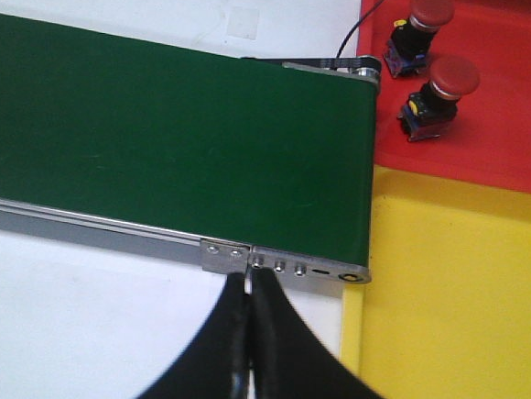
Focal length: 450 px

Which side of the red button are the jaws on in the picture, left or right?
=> Left
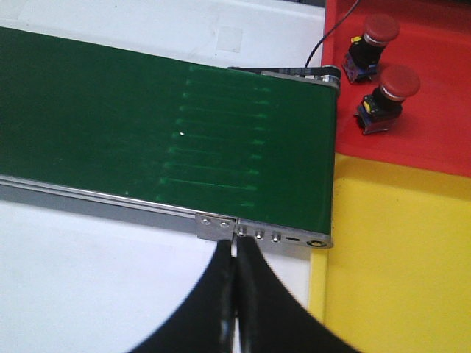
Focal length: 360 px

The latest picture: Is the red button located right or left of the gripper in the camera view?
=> Right
